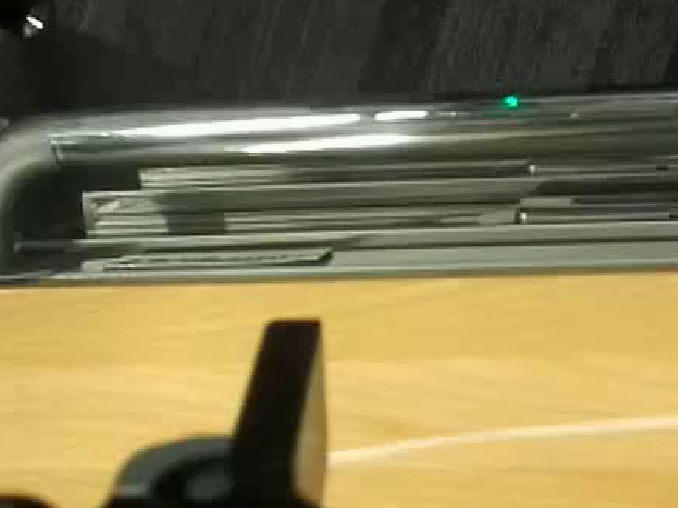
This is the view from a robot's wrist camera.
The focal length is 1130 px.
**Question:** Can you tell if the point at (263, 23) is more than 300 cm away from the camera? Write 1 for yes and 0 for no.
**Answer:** 0

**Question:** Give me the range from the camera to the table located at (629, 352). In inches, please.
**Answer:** Around 16.0 in.

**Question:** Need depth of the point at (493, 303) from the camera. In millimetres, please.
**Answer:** That's 414 mm.

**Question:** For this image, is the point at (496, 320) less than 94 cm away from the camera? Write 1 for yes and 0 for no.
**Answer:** 1

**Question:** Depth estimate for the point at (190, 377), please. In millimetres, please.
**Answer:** 441 mm.

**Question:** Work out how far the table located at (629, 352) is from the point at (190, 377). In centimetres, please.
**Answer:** Roughly 16.7 cm.

